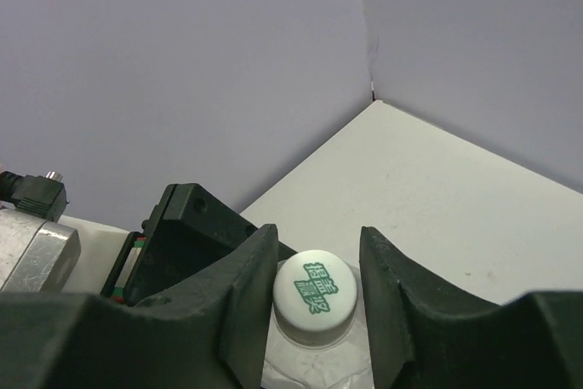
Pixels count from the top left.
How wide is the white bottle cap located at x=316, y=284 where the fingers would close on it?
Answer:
Probably around 2.8 cm.
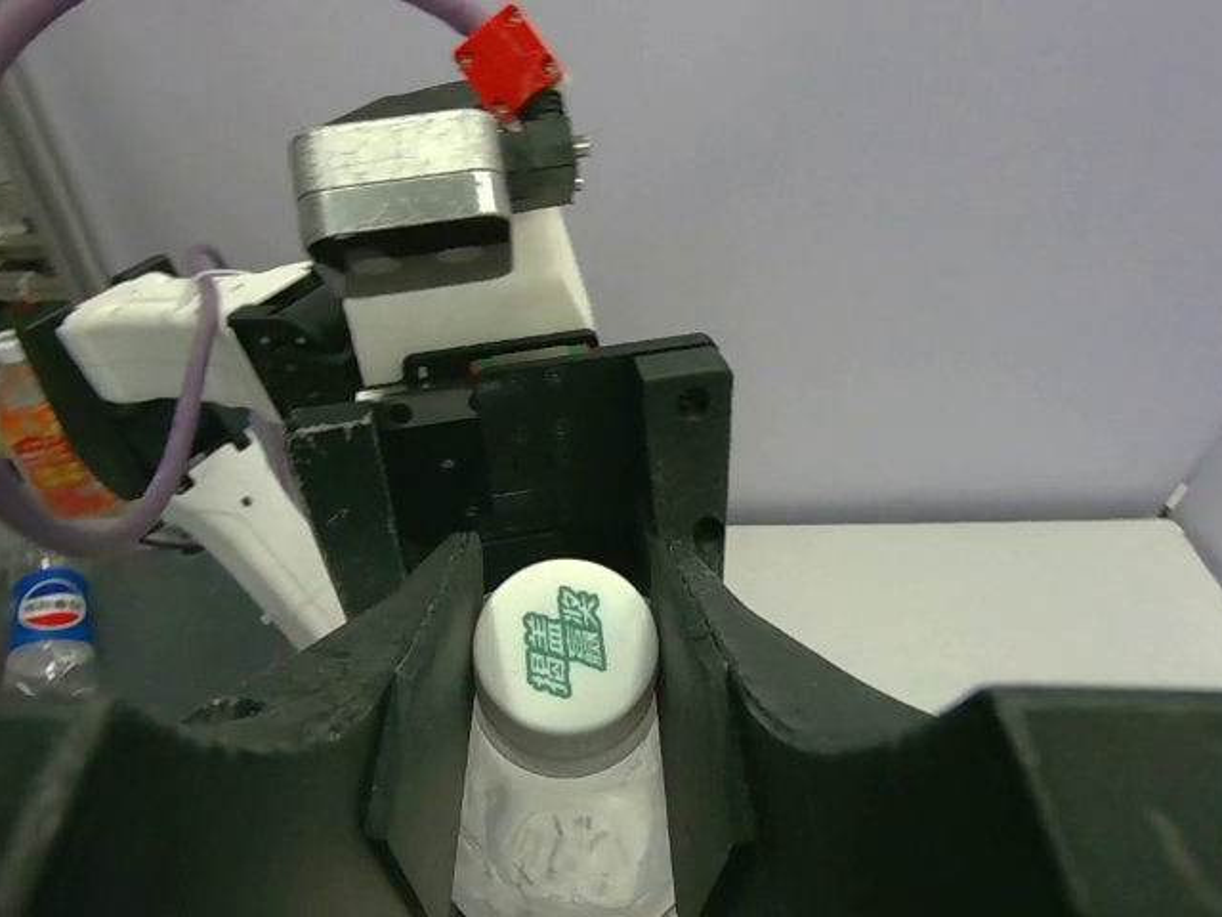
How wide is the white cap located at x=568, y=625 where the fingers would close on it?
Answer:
Probably around 2.6 cm.
